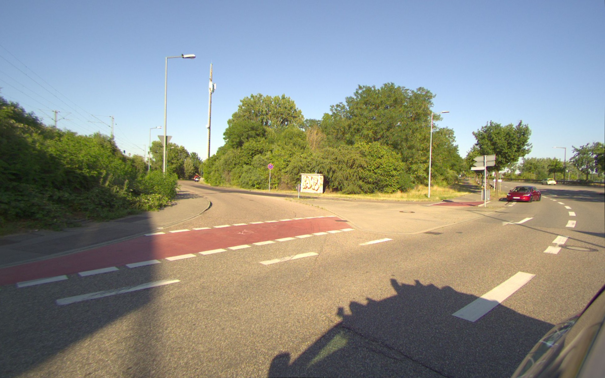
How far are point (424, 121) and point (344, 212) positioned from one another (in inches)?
1272

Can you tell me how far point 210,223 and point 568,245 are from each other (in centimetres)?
1004

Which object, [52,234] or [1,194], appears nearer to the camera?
[52,234]

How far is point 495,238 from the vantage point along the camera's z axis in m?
8.99

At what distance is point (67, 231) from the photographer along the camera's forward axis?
26.3ft

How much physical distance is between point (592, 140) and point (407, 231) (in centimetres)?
8278

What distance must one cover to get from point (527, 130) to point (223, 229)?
1389 inches

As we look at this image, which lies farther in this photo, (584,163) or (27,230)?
(584,163)

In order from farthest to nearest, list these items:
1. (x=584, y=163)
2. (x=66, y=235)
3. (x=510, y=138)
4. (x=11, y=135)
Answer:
(x=584, y=163), (x=510, y=138), (x=11, y=135), (x=66, y=235)

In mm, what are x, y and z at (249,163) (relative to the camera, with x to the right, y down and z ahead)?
(-6911, -2938, 43850)

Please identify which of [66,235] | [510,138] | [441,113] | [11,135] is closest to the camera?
[66,235]

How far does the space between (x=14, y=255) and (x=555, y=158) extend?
102 metres

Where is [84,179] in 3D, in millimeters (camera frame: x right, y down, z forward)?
(-7795, -211, 11400)

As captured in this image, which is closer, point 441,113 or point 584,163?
point 441,113

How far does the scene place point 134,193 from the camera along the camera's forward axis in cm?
1464

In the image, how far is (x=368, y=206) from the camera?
18.4m

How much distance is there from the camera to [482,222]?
488 inches

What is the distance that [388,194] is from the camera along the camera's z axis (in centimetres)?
3129

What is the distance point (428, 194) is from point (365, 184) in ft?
22.7

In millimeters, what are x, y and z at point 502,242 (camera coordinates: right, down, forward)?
(5515, 1474, 8440)

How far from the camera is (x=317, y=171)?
36537 mm

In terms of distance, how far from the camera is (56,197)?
31.1 ft

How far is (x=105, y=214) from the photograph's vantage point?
10125 millimetres
